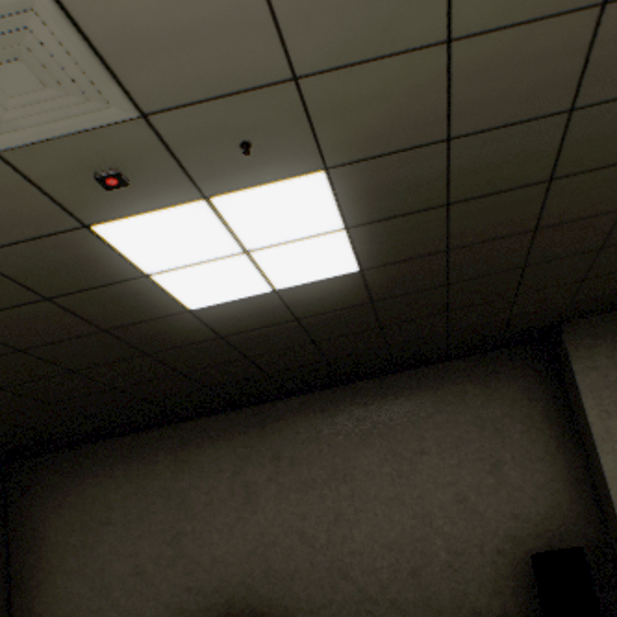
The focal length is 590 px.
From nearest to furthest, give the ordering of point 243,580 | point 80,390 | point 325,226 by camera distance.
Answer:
1. point 325,226
2. point 80,390
3. point 243,580

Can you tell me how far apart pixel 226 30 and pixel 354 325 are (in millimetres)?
2575

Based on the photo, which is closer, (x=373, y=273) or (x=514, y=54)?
(x=514, y=54)

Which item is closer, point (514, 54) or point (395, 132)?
point (514, 54)

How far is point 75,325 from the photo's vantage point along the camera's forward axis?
347 cm

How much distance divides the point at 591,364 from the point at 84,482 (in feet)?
15.8

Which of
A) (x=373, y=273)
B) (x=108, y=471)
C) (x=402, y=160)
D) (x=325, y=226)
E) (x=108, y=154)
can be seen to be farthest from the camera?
(x=108, y=471)

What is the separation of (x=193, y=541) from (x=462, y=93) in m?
4.68

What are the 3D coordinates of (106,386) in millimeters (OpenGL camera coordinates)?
(-1418, -590, -4514)

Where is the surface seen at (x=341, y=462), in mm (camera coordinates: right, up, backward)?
(327, -1441, -5390)

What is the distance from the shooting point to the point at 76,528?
5749 millimetres

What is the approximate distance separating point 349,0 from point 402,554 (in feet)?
14.7

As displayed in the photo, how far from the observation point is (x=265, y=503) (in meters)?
5.42

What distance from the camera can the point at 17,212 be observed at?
97.4 inches

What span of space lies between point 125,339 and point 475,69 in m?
2.59

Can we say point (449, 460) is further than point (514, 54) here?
Yes

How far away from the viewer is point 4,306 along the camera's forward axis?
3.16 m

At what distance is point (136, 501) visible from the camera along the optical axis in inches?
225

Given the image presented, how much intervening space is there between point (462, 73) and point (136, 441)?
489cm

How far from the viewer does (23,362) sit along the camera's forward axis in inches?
151

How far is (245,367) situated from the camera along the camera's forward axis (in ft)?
15.3

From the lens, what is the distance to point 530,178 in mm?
2739

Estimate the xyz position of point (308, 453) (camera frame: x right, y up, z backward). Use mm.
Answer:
(22, -1369, -5494)
